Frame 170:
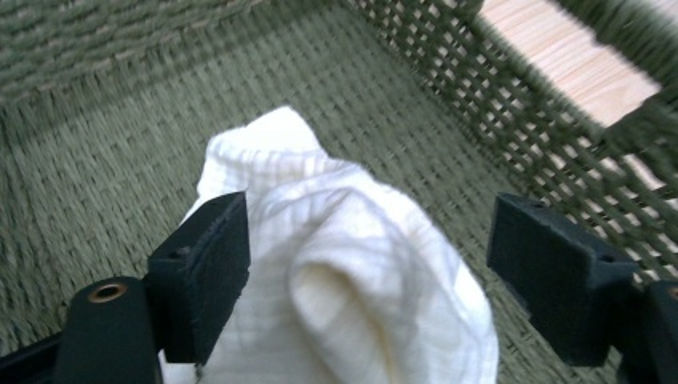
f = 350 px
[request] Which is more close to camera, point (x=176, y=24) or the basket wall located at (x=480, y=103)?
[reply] The basket wall located at (x=480, y=103)
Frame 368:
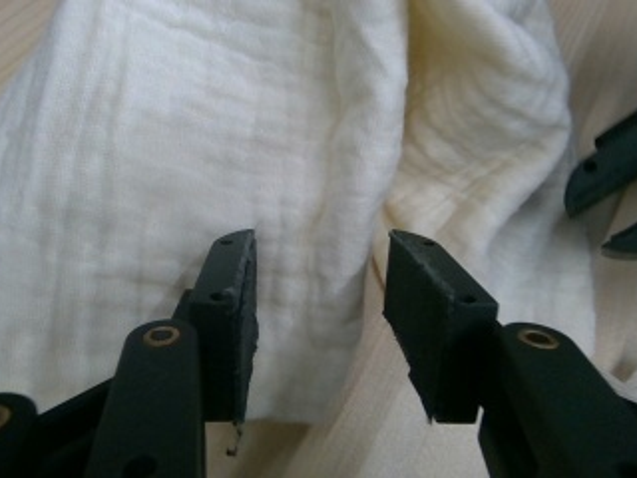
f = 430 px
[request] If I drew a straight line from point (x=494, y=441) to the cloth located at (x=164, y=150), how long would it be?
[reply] Approx. 4.8in
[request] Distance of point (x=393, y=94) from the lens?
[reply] Approx. 5.5in
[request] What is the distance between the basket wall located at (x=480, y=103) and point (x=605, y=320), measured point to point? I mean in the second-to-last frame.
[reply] Approx. 6.3in
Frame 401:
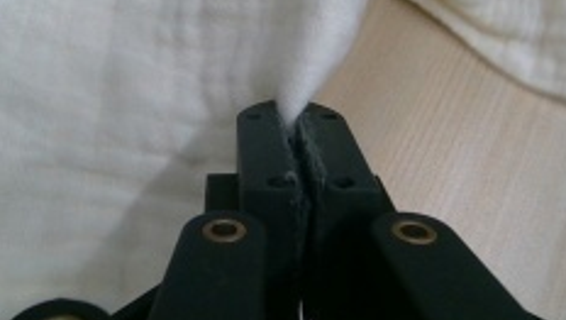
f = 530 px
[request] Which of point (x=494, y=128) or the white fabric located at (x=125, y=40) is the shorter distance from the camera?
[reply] The white fabric located at (x=125, y=40)
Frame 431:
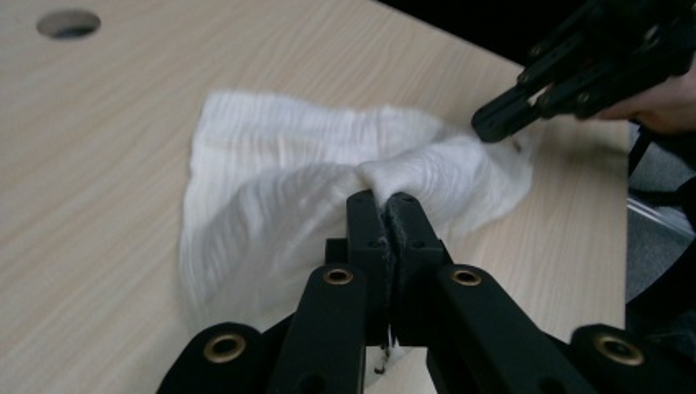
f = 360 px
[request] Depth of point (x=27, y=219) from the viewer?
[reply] Approx. 8.5in
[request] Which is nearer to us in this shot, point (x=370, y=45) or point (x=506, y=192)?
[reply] Point (x=506, y=192)
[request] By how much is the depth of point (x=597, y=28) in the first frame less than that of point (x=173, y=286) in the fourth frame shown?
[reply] 3.3in
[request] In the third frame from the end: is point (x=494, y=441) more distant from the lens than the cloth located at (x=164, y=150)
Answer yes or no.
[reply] No
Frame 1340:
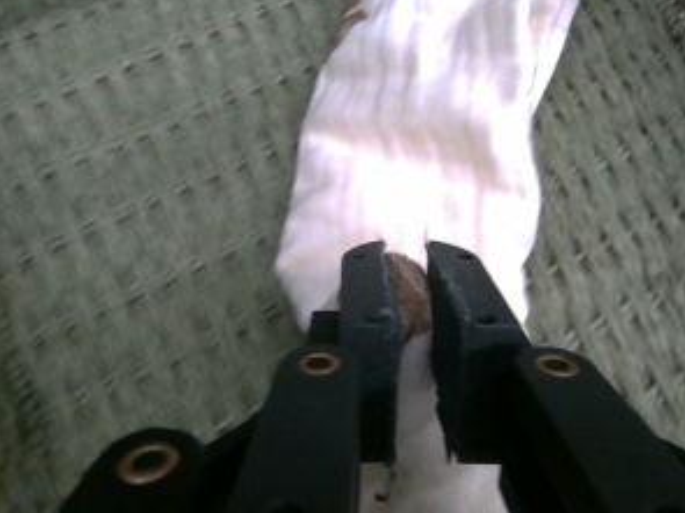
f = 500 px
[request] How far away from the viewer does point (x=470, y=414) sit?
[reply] Approx. 3.0in
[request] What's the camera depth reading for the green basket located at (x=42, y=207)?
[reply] Approx. 6.6in
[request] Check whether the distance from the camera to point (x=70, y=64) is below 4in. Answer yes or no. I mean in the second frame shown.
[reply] No
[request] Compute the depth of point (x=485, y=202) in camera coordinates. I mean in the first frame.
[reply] Approx. 8.1in
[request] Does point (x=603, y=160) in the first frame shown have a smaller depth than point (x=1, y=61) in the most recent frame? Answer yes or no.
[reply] Yes
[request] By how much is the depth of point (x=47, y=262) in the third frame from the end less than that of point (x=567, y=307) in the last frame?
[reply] 1.6in
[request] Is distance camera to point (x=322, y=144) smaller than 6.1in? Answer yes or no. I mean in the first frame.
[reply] No
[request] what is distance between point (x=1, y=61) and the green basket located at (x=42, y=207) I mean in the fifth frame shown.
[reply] Approx. 2.3in
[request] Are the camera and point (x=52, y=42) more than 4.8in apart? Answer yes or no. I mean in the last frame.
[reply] Yes
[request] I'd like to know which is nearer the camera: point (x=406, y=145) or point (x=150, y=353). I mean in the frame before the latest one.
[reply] Point (x=150, y=353)
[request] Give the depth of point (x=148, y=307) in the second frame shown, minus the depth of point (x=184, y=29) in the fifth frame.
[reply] -2.2in
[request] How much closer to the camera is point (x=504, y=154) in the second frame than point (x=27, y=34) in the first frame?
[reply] 2.1in
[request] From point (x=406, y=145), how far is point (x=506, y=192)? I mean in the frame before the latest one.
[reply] Approx. 3.6in
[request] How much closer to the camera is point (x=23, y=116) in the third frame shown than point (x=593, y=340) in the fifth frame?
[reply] 1.0in
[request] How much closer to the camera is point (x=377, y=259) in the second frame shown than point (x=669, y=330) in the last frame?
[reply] 1.0in
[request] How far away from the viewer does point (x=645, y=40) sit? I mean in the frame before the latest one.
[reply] Approx. 8.1in
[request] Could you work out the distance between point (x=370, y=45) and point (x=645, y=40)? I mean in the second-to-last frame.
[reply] Approx. 9.6in
